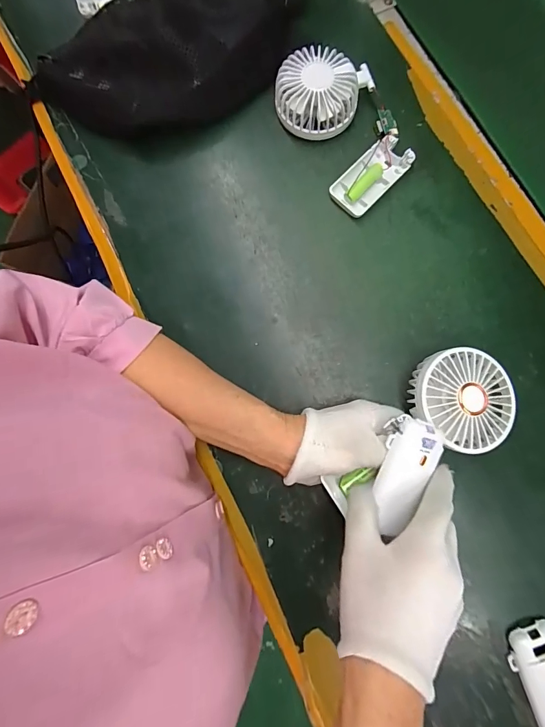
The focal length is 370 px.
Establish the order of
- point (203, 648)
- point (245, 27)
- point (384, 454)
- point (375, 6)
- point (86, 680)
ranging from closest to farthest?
point (86, 680), point (203, 648), point (384, 454), point (245, 27), point (375, 6)

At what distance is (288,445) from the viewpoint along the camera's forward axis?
0.305 metres

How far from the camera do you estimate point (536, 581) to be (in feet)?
1.161

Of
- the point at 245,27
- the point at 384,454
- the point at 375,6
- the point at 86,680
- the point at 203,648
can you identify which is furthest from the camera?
the point at 375,6

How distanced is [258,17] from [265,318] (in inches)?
12.46

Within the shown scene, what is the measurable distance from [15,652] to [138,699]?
0.220 feet

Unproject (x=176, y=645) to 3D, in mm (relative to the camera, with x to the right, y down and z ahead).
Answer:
(-52, 156, 245)

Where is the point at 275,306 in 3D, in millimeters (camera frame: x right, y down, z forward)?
(5, -64, 378)

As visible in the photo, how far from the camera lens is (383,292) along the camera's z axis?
0.362 metres

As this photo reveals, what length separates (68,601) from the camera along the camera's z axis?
0.689 feet

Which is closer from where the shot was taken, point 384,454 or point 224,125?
point 384,454

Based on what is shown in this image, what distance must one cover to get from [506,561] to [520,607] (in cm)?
3.7

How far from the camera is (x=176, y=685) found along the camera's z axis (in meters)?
0.237

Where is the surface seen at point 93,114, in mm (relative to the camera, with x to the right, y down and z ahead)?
(-192, -273, 376)

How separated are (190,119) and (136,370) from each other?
0.893 ft

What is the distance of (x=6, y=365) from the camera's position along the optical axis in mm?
232

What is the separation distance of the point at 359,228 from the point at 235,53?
8.65 inches

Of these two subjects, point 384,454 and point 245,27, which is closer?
point 384,454

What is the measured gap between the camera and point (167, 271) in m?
0.385

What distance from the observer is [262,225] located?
38.0cm

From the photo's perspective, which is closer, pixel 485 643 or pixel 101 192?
pixel 485 643

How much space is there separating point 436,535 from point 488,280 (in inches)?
9.80

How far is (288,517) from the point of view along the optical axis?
370 mm
